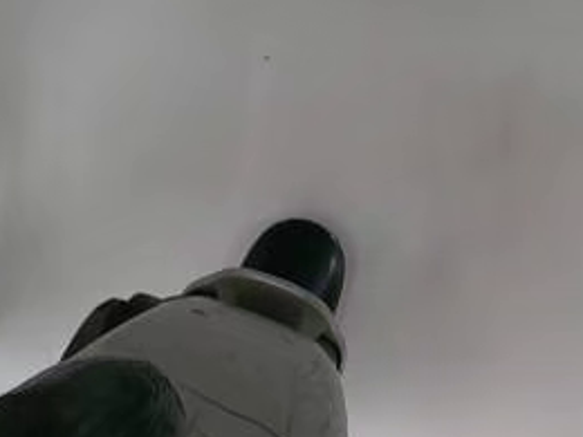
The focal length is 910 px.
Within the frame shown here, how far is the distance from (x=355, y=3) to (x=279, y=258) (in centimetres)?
16.9

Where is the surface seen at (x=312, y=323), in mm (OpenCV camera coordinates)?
(9, 43, 364)

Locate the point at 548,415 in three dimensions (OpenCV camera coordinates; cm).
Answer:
(17.0, 13.1, 57.9)

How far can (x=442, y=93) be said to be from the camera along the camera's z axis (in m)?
0.580

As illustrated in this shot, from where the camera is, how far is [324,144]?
585mm

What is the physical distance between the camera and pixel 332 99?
58.4cm

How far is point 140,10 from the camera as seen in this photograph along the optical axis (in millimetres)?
596

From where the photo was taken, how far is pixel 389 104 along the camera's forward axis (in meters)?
0.582

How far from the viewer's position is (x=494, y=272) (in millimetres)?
580

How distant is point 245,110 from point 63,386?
50.9cm

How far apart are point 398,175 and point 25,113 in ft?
0.795

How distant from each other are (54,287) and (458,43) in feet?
0.994

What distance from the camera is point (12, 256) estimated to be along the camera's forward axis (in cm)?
59.9

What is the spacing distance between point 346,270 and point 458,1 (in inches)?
7.29

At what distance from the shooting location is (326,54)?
584mm

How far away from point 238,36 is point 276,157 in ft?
0.262

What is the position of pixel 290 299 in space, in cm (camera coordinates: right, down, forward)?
(0.0, 3.3, 36.7)

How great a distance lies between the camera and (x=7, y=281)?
1.967ft
